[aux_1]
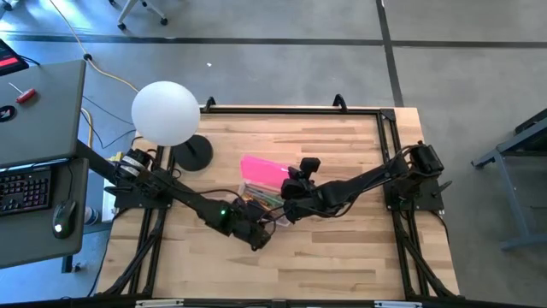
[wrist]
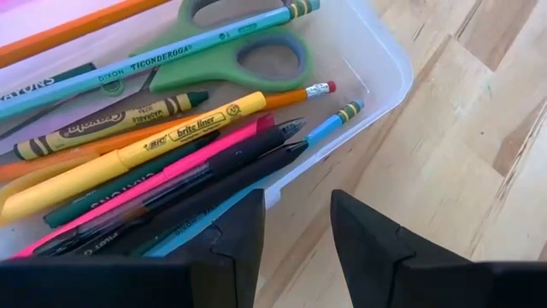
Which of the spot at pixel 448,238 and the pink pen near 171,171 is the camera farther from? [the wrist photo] spot at pixel 448,238
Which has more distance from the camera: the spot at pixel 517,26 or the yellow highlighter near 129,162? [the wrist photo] spot at pixel 517,26
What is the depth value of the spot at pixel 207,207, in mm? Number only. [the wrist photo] 124
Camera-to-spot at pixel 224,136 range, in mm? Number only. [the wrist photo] 146
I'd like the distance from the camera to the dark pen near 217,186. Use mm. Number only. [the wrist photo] 125
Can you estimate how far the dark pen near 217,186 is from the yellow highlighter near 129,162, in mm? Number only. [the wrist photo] 40
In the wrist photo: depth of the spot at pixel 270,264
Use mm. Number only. 147
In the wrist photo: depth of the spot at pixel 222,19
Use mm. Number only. 168
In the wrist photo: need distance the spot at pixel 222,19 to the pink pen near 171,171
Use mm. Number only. 103
